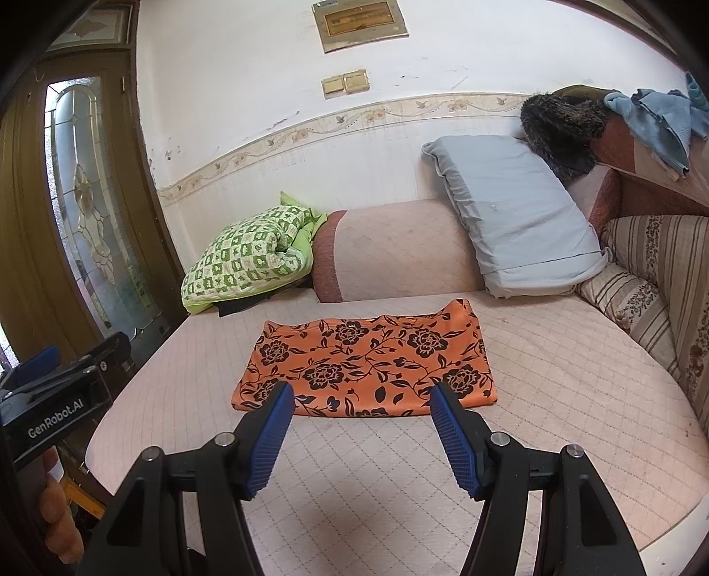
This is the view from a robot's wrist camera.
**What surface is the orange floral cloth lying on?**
A pale pink quilted cover

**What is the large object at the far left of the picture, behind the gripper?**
A door with decorative glass

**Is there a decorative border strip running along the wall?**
Yes, a patterned border strip runs along the wall.

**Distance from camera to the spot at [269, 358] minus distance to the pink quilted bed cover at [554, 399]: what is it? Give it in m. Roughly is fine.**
Around 0.22 m.

